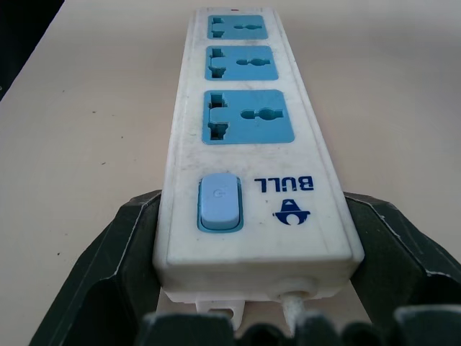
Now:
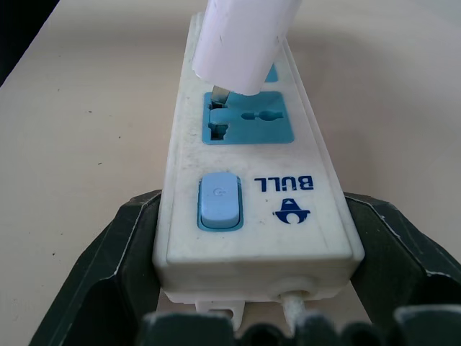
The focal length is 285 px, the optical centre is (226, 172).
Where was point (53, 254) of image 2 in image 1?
[58, 253]
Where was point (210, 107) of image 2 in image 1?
[210, 106]
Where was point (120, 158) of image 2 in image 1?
[124, 157]
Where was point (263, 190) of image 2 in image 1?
[263, 191]
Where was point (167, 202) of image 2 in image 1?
[167, 203]
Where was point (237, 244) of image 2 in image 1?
[236, 243]
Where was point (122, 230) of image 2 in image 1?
on the gripper
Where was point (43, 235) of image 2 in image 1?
[49, 233]
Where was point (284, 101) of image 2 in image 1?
[284, 99]
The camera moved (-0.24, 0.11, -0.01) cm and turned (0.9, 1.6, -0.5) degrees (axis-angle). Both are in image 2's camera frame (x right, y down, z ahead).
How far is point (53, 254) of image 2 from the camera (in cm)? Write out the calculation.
In image 1: (58, 253)
Lens distortion: small
Without the rotation = (58, 253) rotated by (-0.9, -1.6, 0.5) degrees = (46, 258)
Disparity in x = 46 - 53 = -7 px, too small to triangulate
Estimated depth ≈ 11.0 cm
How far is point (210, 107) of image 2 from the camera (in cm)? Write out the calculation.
In image 1: (210, 106)
Lens distortion: small
Without the rotation = (210, 106) rotated by (-0.9, -1.6, 0.5) degrees = (203, 110)
Disparity in x = 203 - 210 = -7 px, too small to triangulate
Estimated depth ≈ 11.1 cm
